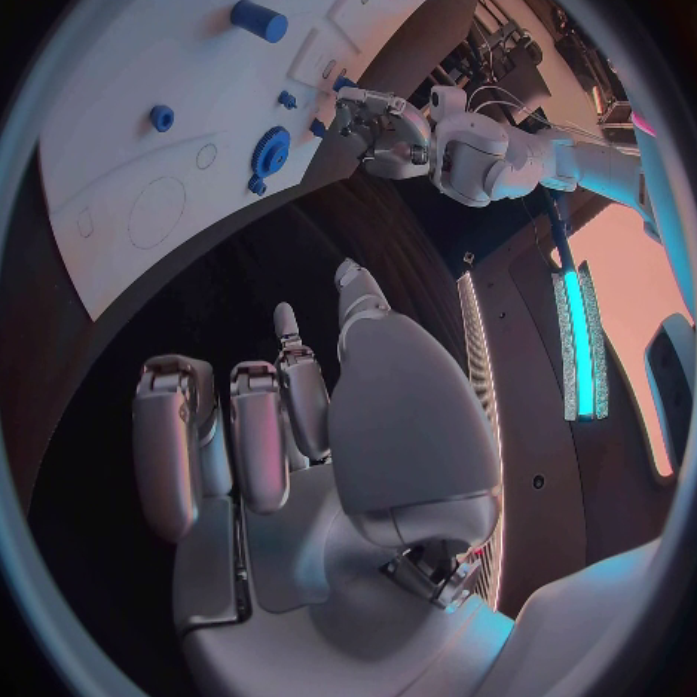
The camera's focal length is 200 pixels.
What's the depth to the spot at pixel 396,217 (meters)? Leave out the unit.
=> 1.817
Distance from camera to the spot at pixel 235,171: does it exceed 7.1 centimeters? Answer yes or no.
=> Yes
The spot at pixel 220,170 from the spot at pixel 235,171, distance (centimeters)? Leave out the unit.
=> 2.7
